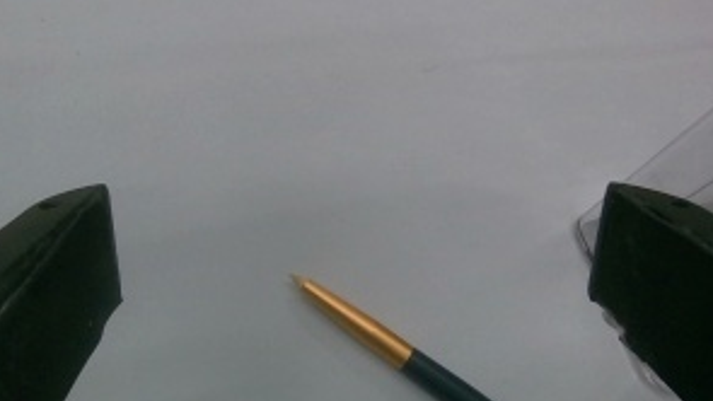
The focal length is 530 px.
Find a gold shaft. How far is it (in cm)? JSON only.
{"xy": [361, 324], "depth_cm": 14.8}
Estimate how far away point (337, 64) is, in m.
0.21
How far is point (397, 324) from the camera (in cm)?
15.4
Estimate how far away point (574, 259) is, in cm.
17.3
